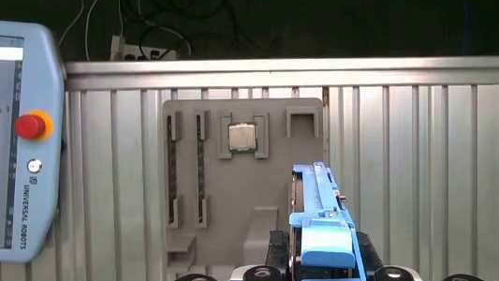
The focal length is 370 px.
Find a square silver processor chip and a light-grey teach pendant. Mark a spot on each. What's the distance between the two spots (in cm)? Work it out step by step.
Square silver processor chip: pixel (242, 137), depth ≈ 46.9 cm
Light-grey teach pendant: pixel (23, 185), depth ≈ 44.9 cm
Offset in the image plane ≈ 27.2 cm
Depth offset = 46.9 - 44.9 = 2.0 cm
Distance = √(offset in the image plane² + depth offset²) = √(27.2² + 2.0²) = 27.3 cm
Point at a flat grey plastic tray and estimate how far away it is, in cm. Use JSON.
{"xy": [216, 195], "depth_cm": 48.0}
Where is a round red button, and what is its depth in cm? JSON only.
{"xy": [30, 125], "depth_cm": 42.9}
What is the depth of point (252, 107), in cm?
47.9
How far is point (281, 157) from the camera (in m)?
0.48
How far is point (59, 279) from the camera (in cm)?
49.0
